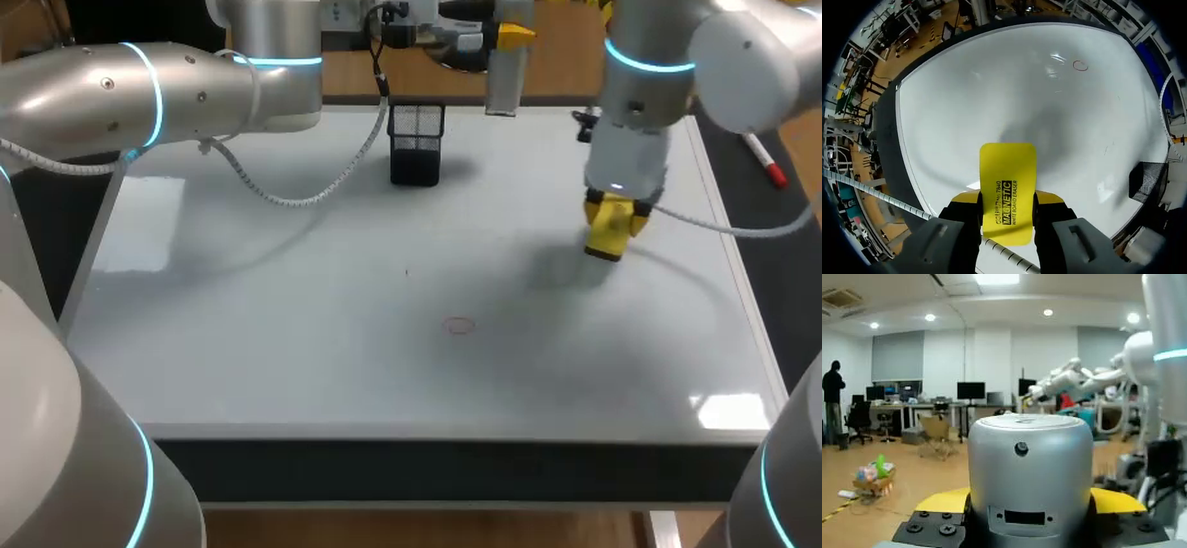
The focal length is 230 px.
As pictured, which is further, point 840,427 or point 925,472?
point 840,427

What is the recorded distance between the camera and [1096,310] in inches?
148.91

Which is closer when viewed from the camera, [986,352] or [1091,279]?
[1091,279]

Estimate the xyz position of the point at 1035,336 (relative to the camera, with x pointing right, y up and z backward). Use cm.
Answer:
(62.6, 153.4, -458.5)

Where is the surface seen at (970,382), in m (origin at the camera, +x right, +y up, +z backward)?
(-0.691, 0.556, -4.567)

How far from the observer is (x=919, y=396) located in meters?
4.894

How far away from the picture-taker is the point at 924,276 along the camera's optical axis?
8.898 feet

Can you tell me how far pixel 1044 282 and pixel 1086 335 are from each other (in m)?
1.895

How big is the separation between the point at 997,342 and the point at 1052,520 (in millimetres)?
4810

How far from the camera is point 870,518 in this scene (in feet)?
5.257

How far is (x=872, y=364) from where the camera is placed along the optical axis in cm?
498.0

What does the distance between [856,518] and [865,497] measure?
44.9cm

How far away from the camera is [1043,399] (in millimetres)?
1544

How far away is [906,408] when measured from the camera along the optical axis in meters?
4.818

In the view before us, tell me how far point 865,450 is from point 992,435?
172.71 inches

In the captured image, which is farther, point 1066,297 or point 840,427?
point 840,427

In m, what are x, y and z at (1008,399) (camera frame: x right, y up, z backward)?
(0.077, 0.221, -4.714)

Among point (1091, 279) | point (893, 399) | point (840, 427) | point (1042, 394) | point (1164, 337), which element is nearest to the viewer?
point (1164, 337)

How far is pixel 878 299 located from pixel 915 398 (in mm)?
2325

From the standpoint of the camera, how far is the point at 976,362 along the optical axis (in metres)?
4.749

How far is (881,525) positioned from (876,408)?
12.165ft

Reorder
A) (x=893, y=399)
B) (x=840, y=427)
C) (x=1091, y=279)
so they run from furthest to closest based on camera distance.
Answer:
(x=893, y=399) > (x=840, y=427) > (x=1091, y=279)

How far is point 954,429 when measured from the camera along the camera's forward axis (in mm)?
4230
